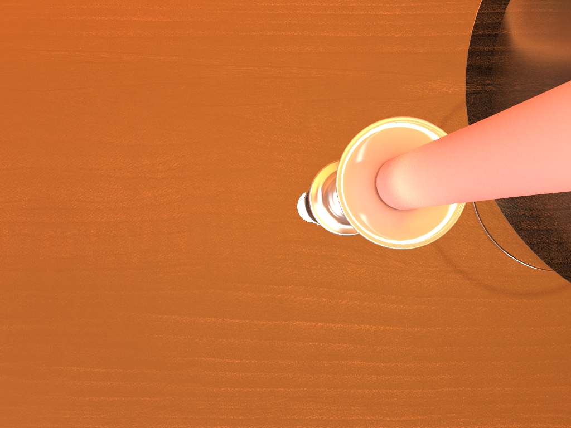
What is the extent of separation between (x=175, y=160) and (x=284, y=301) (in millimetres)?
101

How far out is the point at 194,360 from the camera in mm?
282

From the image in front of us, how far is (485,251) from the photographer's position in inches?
11.1

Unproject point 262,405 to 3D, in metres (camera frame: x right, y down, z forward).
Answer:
(-0.01, 0.11, 0.28)

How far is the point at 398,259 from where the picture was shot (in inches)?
11.1

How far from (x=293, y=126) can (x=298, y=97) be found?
2 centimetres

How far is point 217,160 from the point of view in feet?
0.92

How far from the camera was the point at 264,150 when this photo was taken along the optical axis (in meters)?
0.28

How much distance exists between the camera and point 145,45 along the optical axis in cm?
28

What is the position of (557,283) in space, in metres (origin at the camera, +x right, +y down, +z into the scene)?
(0.16, 0.04, 0.28)

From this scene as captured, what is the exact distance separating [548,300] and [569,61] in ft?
0.45

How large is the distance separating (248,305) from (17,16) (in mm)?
211

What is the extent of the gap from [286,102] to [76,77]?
12 centimetres

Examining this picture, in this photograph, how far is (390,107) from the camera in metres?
0.28

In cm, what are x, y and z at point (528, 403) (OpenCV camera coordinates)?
(14, 11, 28)

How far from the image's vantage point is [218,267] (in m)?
0.28

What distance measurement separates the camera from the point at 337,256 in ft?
0.92
